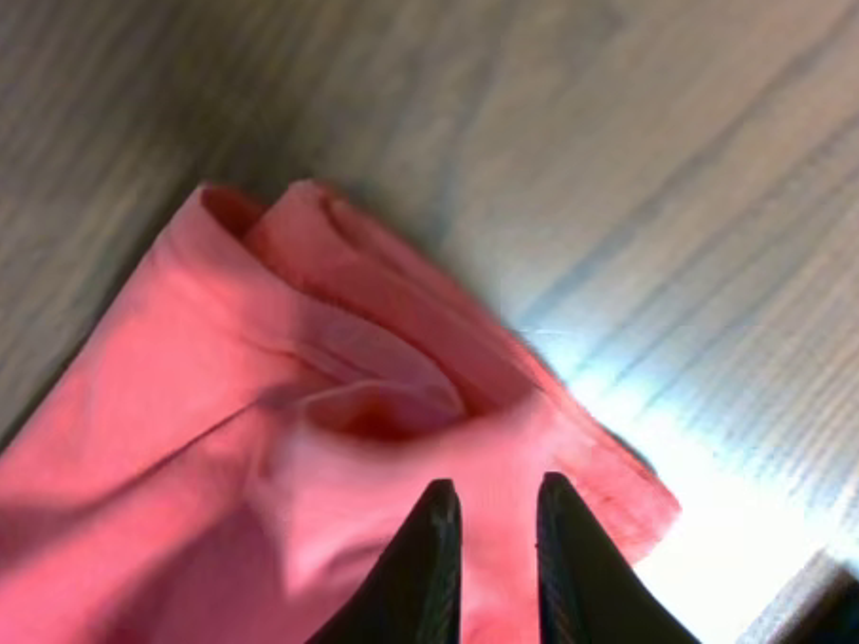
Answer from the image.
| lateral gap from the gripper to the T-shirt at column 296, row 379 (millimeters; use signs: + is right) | -56 |
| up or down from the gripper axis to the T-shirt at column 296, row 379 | down |
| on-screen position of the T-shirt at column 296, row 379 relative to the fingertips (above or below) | above |
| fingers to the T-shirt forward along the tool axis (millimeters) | 75 |
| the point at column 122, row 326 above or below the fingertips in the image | above |
